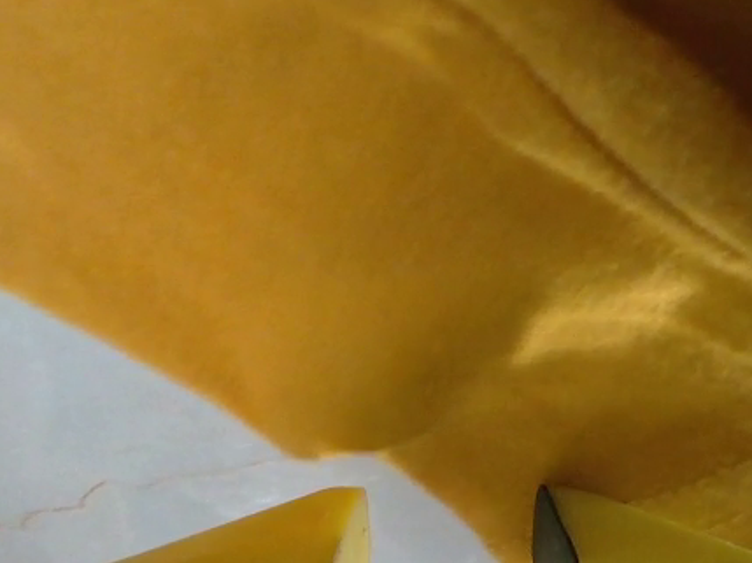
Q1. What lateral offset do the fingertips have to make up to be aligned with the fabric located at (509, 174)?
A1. Right by 6 mm

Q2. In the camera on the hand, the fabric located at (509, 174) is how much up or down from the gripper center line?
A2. Up by 48 mm

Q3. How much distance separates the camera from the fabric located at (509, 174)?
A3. 75 mm

